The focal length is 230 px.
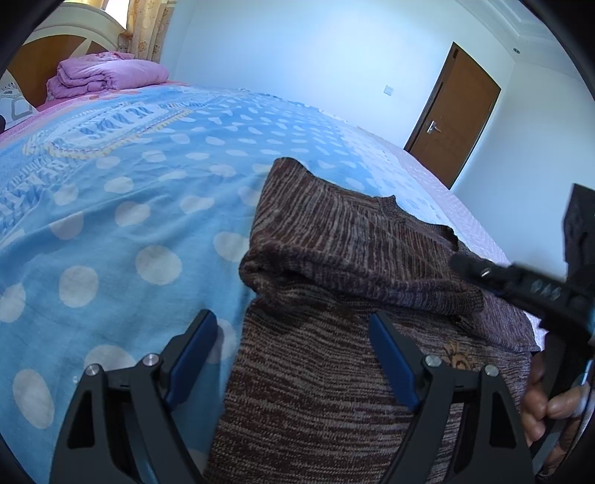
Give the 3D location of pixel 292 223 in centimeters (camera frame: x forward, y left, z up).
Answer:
(17.8, -0.1, 2.3)

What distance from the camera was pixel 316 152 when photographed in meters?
0.381

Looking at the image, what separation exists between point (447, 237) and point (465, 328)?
19.6 cm

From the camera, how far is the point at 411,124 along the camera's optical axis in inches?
72.08

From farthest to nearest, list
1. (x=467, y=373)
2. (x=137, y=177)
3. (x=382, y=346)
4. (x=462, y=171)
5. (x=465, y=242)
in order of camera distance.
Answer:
(x=462, y=171) → (x=465, y=242) → (x=137, y=177) → (x=382, y=346) → (x=467, y=373)

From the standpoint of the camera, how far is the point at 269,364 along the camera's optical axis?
9.9cm

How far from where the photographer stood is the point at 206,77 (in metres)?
1.562

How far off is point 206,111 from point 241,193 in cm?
36.2

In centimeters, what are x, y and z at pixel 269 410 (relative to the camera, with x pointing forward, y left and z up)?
(8.2, 0.9, -6.8)

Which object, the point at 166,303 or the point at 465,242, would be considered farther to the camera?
the point at 465,242

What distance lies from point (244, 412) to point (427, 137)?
2.636m

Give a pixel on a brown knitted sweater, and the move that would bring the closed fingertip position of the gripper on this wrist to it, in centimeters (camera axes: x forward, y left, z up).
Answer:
(335, 260), offset (-0.3, -2.5, 3.1)

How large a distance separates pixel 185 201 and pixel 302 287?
126 millimetres

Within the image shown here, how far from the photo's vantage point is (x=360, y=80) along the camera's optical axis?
5.268 ft

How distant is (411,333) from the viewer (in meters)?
0.135

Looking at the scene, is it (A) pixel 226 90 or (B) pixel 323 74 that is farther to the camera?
(B) pixel 323 74

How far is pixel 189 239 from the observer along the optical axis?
5.83 inches

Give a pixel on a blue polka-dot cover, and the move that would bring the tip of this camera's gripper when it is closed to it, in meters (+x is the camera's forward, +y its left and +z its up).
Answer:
[130, 223], offset (0.004, 0.117, 0.057)

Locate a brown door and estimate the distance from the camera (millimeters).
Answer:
[457, 119], 1648 millimeters

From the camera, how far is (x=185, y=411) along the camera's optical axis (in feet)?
0.237

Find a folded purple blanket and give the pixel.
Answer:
(108, 74)
